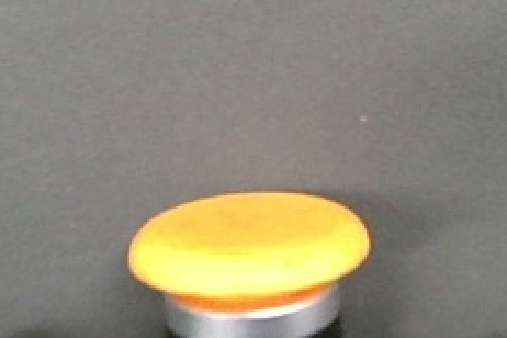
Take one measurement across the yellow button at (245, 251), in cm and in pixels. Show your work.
Actual size ≈ 4.0 cm
Edge pixels: (128, 251), (369, 251)
Size in the image = 369 - 128 = 241 px
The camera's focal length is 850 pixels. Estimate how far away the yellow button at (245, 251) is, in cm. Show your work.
Depth = focal length · actual size / size in the image = 850 · 4.0 / 241 = 14.1 cm
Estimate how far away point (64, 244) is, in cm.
16.3
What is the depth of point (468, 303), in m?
0.161
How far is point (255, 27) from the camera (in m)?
0.158
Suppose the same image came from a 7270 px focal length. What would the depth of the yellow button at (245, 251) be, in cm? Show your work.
Depth = focal length · actual size / size in the image = 7270 · 4.0 / 241 = 120.7 cm
